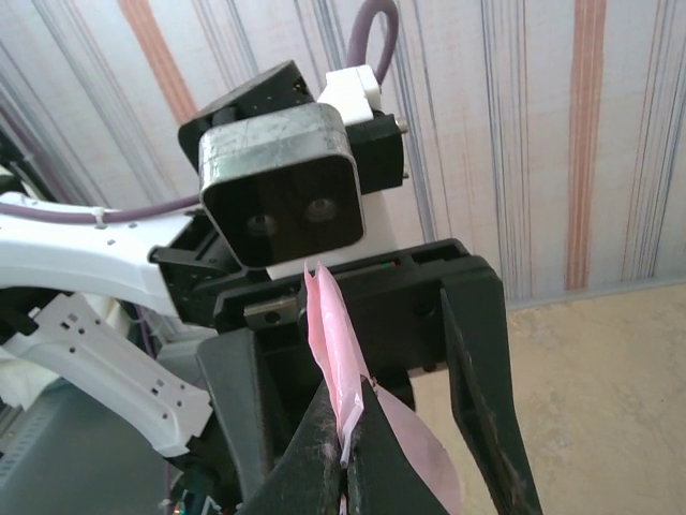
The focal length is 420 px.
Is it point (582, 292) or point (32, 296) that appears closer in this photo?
point (32, 296)

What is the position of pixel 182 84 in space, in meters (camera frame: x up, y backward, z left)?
(0.230, -0.566, 0.213)

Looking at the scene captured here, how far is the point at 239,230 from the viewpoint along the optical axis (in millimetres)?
120

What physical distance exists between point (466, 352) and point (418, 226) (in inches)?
21.90

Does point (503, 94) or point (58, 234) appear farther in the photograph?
point (503, 94)

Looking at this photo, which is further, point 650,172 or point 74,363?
point 650,172

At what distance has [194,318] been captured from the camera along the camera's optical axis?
27.5 centimetres

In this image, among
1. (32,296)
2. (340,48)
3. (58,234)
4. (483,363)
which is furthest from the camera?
(340,48)

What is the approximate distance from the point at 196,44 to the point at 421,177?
0.352m

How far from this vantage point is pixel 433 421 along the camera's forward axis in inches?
21.52

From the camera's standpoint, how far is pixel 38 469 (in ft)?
2.186

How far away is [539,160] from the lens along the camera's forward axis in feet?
1.955

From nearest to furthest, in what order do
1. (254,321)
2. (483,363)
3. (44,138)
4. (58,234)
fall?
1. (483,363)
2. (254,321)
3. (58,234)
4. (44,138)

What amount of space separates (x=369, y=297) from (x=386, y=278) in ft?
0.039

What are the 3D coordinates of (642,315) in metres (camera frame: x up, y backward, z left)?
(-0.086, -0.587, -0.424)

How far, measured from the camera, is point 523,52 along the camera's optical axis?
0.518 meters

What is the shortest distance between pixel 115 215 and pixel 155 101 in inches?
14.13

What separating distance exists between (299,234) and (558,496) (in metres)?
0.474

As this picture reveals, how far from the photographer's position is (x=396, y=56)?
530mm

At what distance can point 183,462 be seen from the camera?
0.446 m

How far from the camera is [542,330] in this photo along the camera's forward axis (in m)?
0.613

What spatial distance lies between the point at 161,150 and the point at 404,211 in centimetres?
37.8

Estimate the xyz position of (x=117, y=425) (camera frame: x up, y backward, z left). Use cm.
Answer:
(-28.3, -69.5, 37.0)
